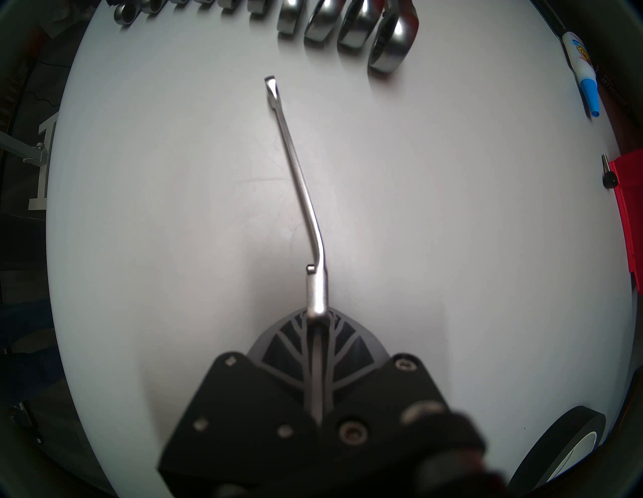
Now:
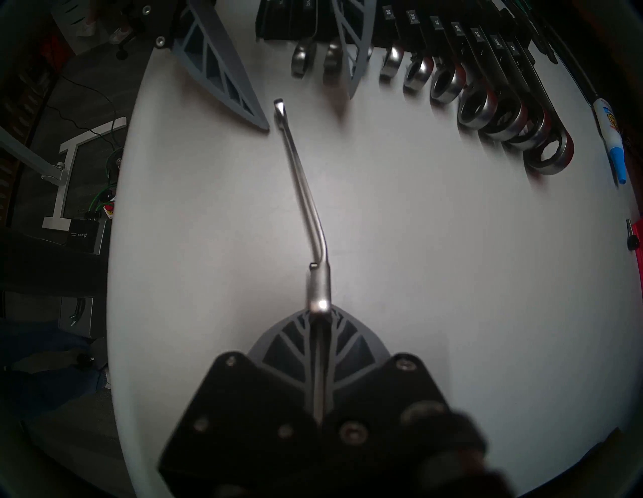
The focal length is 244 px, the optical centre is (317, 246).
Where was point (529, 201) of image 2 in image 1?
[467, 122]
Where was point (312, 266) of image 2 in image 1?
moved
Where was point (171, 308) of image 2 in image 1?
[91, 245]
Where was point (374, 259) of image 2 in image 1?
[280, 184]
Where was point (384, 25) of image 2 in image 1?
out of view
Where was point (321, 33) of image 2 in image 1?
out of view
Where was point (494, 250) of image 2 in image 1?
[419, 172]
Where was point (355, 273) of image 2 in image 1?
[260, 200]
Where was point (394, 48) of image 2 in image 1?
out of view
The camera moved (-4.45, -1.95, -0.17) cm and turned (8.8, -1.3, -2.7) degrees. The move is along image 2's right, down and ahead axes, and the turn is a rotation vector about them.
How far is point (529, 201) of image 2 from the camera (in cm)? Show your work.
Match in image 1: (467, 122)
Lens distortion: too large to triangulate
Depth by eye ≈ 14.2 cm
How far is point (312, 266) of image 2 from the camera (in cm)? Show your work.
Match in image 1: it moved, so can't triangulate
Depth by eye ≈ 12.1 cm
